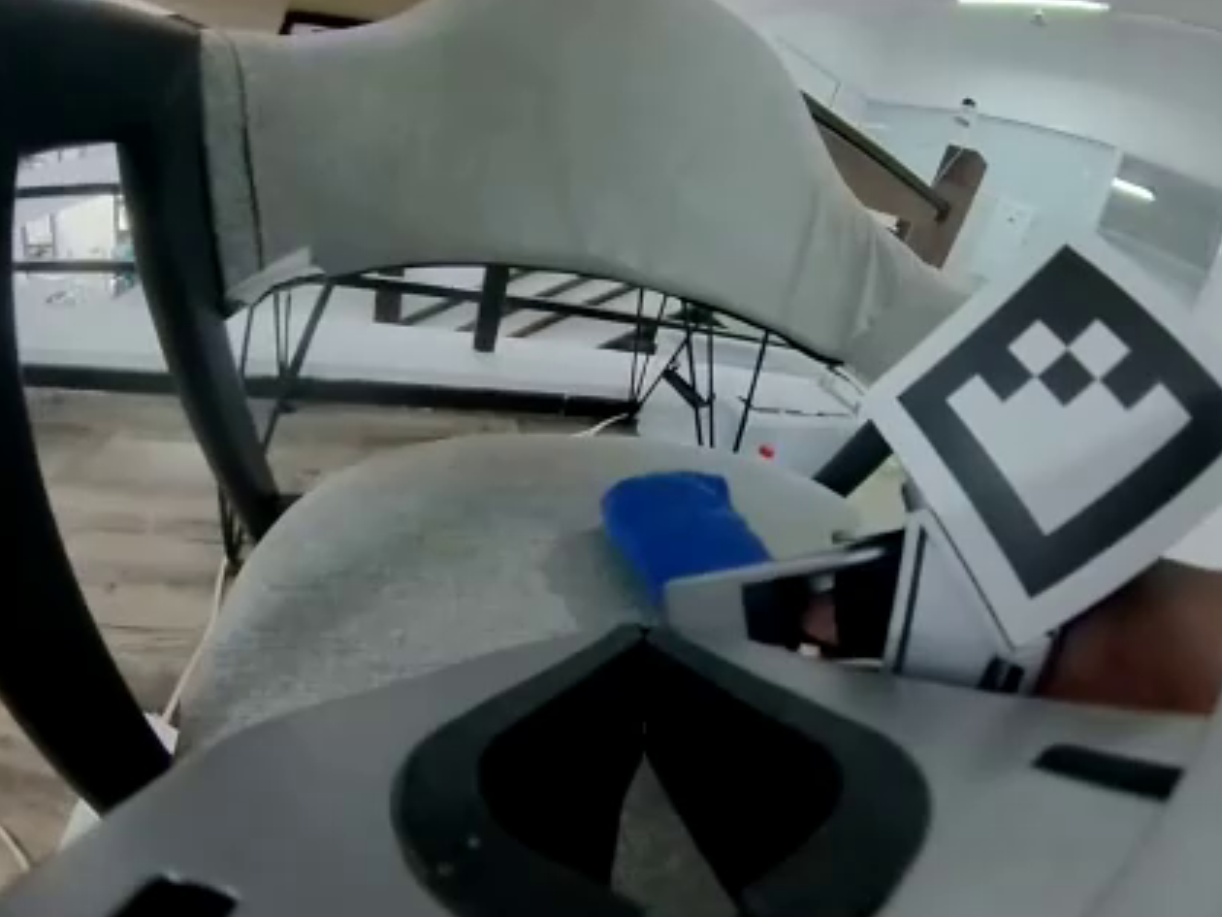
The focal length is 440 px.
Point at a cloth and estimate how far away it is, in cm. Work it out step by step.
Location: (682, 528)
Opposite edges: (621, 556), (733, 500)
Span in pixels = sqrt((733 - 621)**2 + (556 - 500)**2) = 125 px
Real span ~ 5.9 cm
Distance = focal length * real span / span in pixels = 440 * 5.9 / 125 = 20.8 cm
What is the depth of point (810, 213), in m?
0.35
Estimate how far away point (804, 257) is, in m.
0.36
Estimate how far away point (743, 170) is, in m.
0.34
